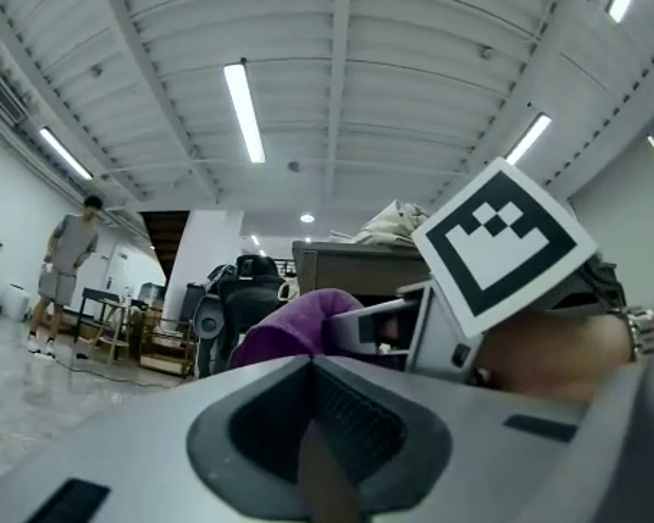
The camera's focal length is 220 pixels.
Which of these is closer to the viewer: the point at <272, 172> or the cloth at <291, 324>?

cloth at <291, 324>

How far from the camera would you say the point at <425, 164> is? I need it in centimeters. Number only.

280.6

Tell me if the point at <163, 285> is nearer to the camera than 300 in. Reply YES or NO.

YES

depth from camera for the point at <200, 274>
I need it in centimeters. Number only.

309.7

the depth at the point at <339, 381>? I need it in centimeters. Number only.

9.0

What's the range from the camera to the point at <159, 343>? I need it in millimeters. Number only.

2436

